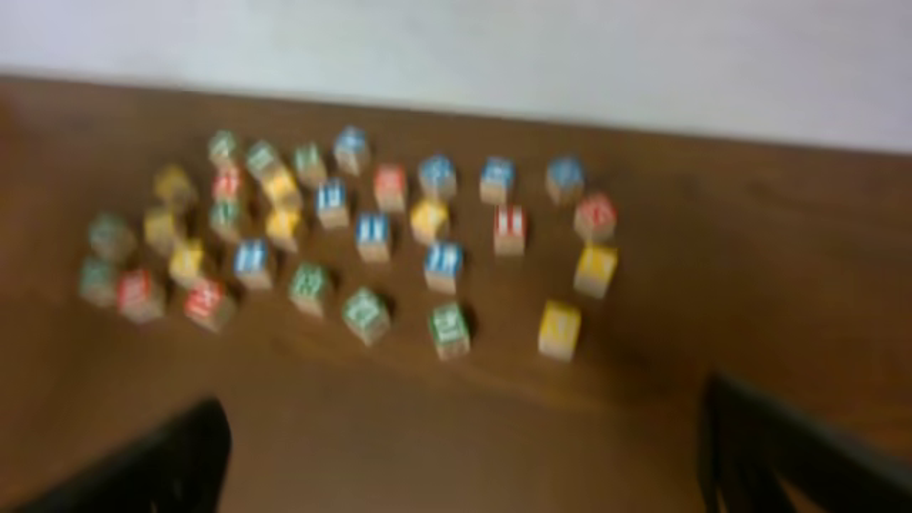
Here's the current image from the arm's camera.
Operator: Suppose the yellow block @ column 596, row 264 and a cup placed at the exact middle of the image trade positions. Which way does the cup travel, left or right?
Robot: right
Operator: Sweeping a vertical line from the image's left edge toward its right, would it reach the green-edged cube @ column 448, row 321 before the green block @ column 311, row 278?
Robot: no
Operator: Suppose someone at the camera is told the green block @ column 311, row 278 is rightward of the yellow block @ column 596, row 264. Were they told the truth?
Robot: no
